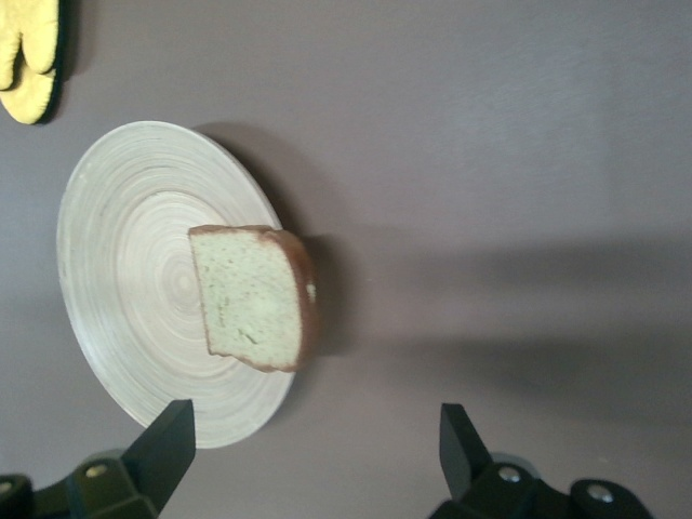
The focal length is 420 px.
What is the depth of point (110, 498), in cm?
9.6
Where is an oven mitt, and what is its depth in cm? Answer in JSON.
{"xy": [29, 22], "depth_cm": 41.6}
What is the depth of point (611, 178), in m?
0.247
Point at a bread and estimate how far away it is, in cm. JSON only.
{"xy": [253, 269], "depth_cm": 30.7}
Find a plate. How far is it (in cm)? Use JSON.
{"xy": [152, 181], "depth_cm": 38.7}
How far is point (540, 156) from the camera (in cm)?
26.2
